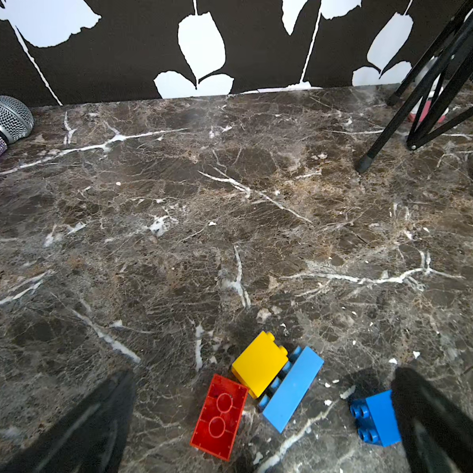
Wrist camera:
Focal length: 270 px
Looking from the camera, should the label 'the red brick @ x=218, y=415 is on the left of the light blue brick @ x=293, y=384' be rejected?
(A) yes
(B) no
(B)
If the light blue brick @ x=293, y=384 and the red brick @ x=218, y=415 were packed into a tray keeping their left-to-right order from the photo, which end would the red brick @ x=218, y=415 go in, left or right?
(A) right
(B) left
(B)
